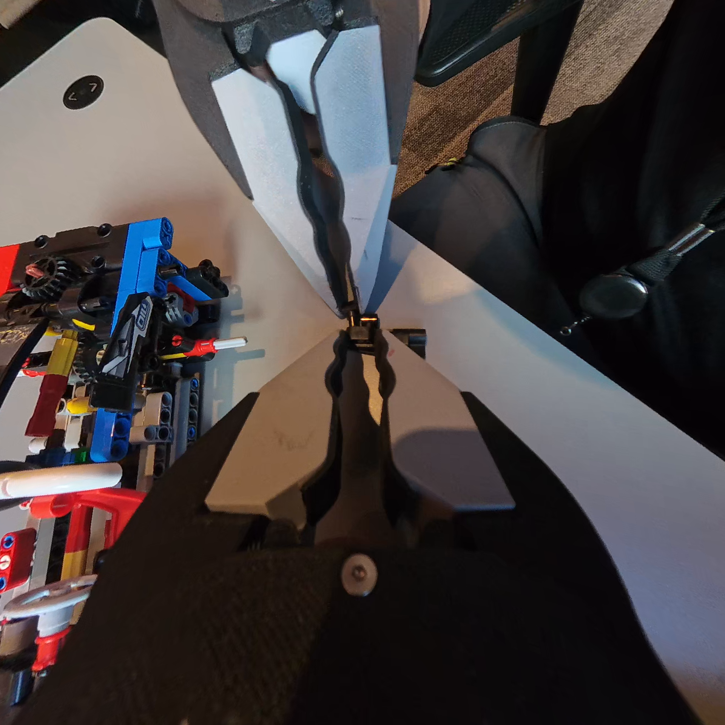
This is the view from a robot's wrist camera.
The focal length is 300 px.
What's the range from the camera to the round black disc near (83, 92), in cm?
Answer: around 23.9 cm
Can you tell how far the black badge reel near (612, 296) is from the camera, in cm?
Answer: around 18.1 cm
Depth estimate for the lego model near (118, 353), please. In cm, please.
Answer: around 10.5 cm
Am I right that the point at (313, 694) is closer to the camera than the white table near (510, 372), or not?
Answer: yes
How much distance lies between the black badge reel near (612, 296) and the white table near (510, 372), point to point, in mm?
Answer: around 98 mm
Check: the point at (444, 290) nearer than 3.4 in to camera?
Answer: no
